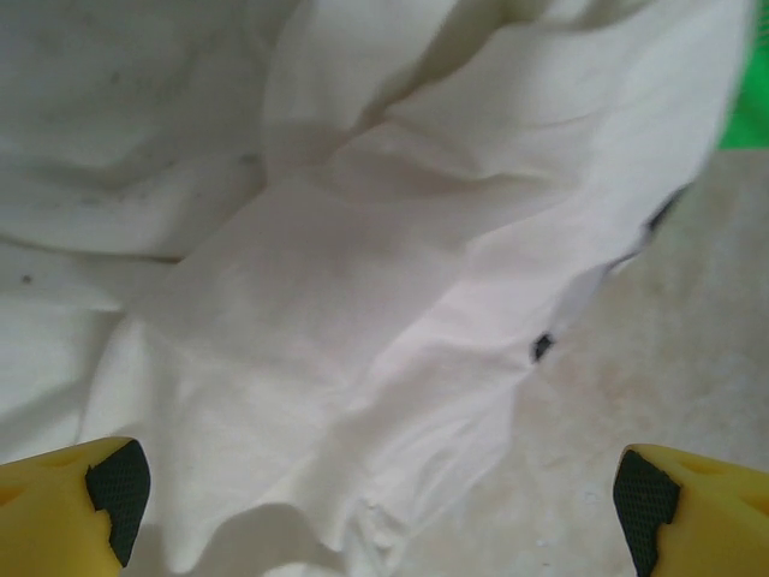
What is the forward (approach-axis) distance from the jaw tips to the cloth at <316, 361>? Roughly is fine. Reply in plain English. 2 in or so.
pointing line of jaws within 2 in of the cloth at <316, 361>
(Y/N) Y
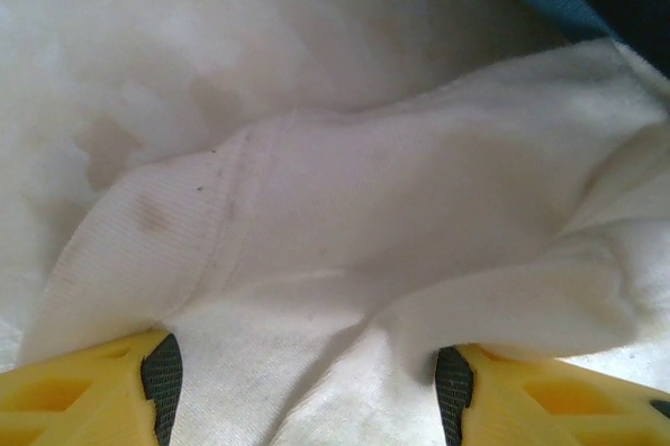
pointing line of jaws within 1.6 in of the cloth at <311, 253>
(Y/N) Y
